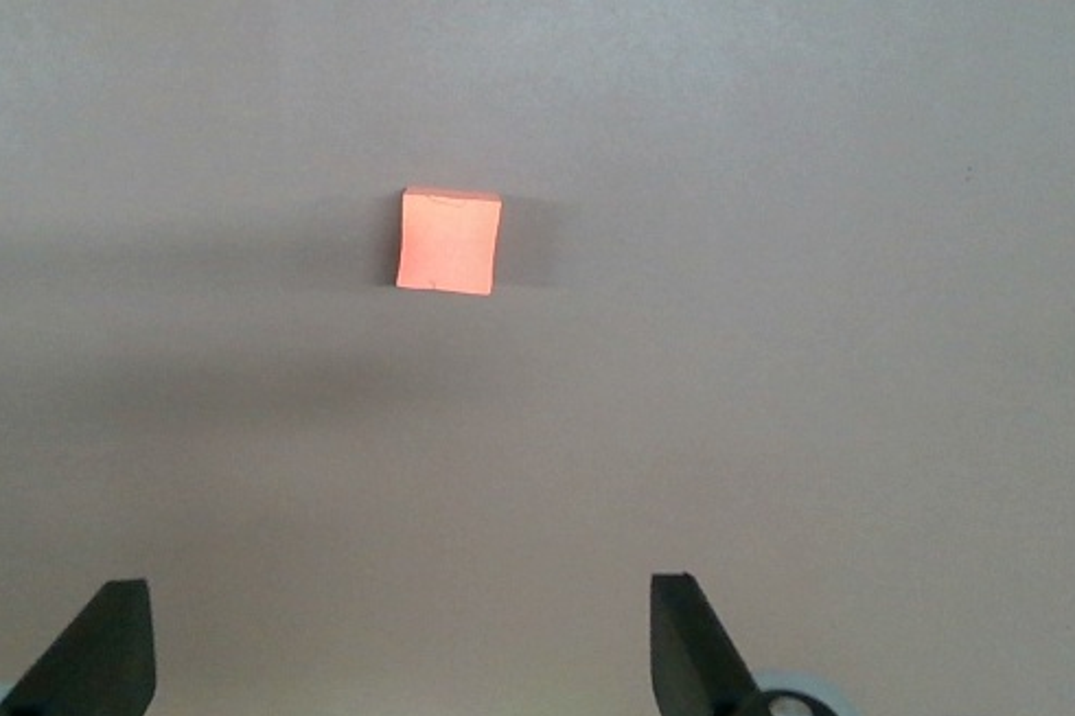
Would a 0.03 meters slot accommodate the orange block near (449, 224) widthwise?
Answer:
No
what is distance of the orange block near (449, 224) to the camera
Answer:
Approx. 535 millimeters
